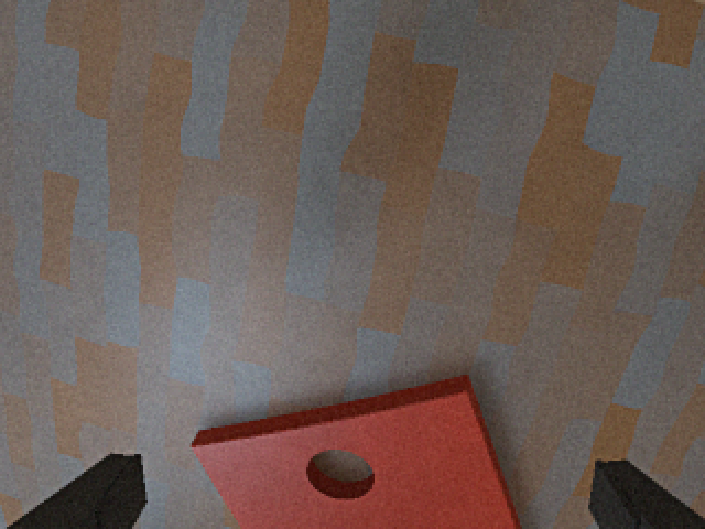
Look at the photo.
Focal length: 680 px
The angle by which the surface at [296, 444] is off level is 0 deg.
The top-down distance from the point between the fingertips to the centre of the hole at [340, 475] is 2 in.
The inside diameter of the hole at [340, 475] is 1 in.
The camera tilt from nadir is 26 deg.
